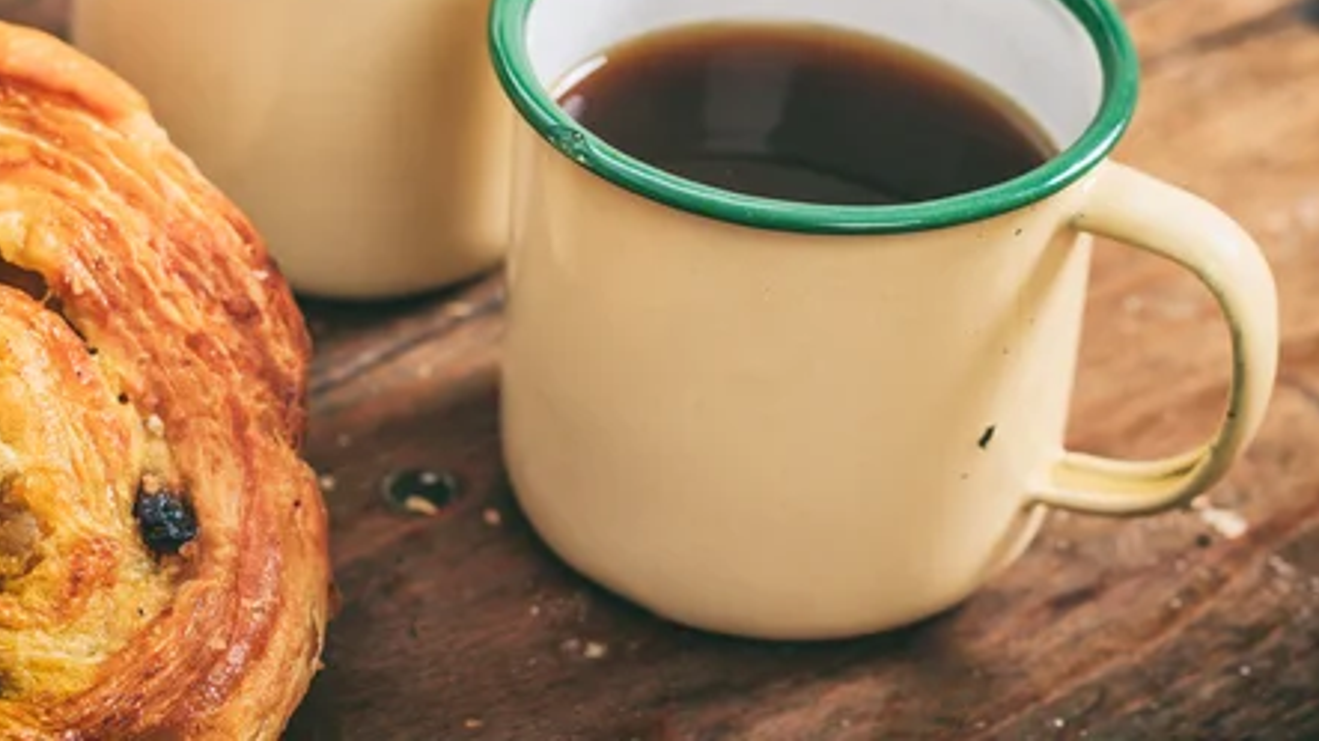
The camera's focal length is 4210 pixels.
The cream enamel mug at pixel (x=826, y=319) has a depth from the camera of 54 centimetres.
